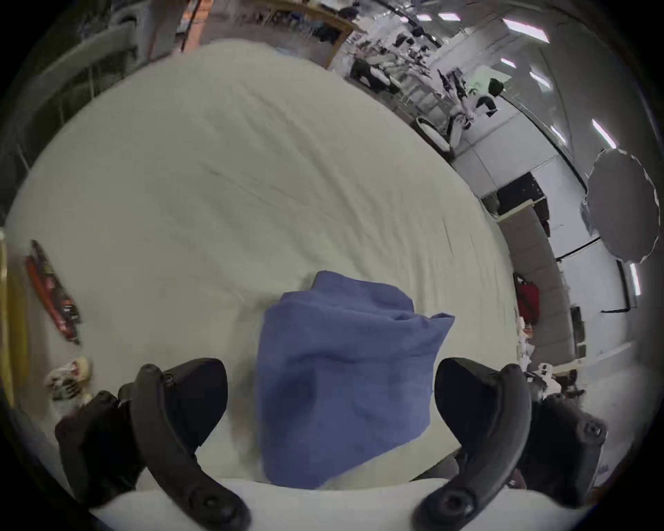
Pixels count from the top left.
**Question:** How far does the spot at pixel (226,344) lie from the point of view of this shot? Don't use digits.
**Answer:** one hundred forty-eight millimetres

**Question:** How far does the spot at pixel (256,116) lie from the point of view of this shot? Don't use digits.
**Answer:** two hundred fifty-four millimetres

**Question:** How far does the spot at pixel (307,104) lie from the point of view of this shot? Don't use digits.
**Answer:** three hundred forty-seven millimetres

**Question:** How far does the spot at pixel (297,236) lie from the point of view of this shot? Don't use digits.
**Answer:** two hundred twenty millimetres

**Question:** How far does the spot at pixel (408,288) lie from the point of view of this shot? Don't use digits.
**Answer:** two hundred eighty-nine millimetres

